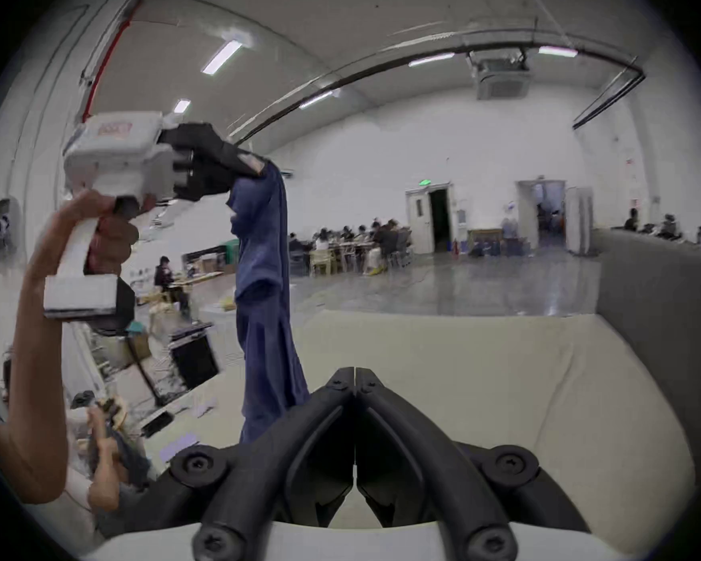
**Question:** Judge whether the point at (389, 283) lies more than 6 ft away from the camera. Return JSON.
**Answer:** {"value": true}

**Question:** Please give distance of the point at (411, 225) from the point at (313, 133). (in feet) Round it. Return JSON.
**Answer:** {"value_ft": 17}

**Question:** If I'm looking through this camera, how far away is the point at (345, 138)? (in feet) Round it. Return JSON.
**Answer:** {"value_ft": 23}

